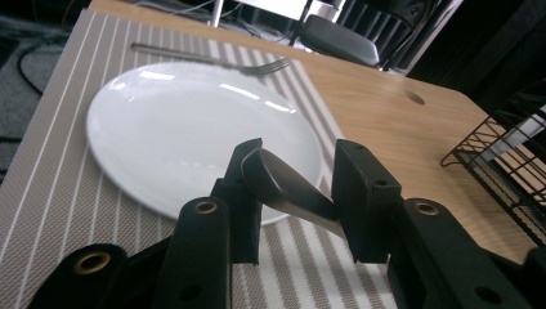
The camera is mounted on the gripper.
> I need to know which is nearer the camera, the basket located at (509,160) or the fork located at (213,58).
the fork
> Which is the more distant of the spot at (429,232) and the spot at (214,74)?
the spot at (214,74)
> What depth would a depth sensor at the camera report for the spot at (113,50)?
approx. 12.1 inches
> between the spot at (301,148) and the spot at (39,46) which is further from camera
the spot at (39,46)
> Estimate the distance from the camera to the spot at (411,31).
approx. 41.1 inches
